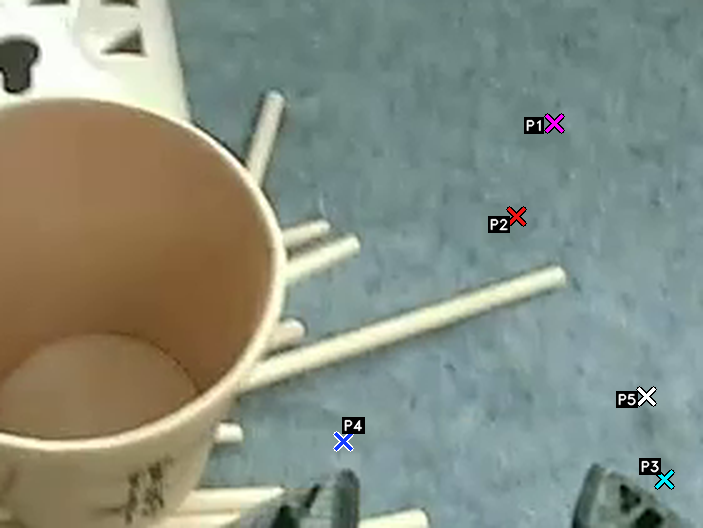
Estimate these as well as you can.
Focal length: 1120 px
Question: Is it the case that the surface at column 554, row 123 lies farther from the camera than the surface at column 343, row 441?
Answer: yes

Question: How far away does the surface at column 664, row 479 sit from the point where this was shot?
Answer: 12.6 inches

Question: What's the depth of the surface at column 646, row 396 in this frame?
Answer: 13.1 inches

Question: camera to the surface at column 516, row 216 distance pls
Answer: 14.0 inches

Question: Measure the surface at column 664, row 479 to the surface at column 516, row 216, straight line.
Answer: 3.7 inches

